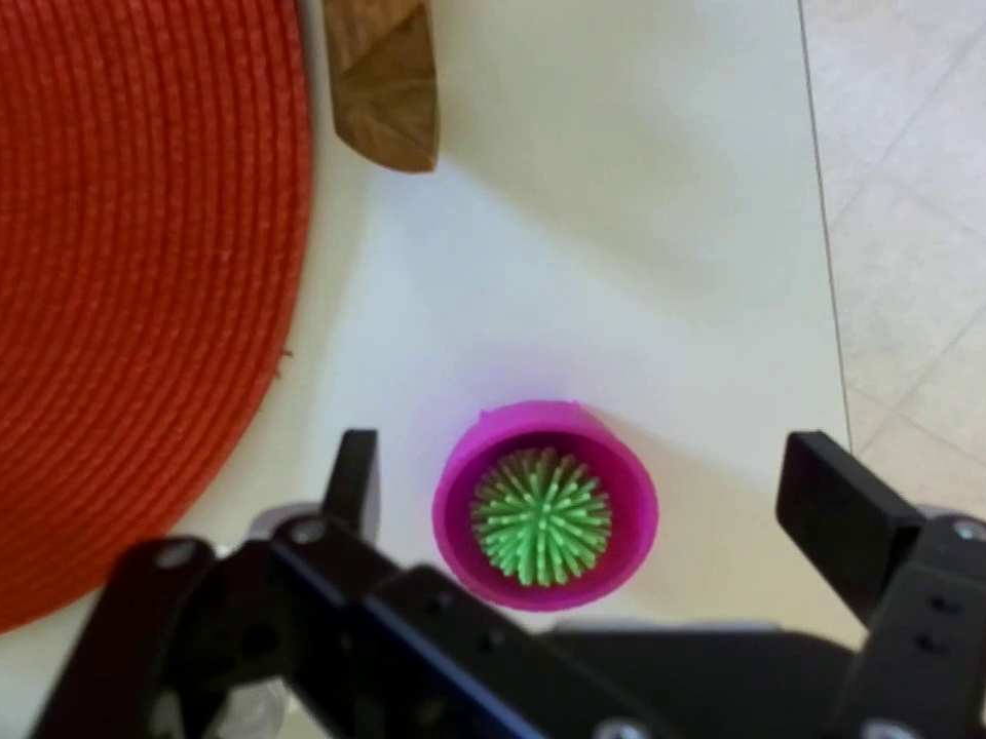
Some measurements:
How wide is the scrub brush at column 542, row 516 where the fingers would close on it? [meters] Roughly 0.040 m.
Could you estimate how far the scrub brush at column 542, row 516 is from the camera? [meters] I'd say 0.213 m.
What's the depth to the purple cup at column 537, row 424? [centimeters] 20.7 cm.
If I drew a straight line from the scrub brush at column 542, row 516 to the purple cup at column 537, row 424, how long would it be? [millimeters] I'd say 27 mm.
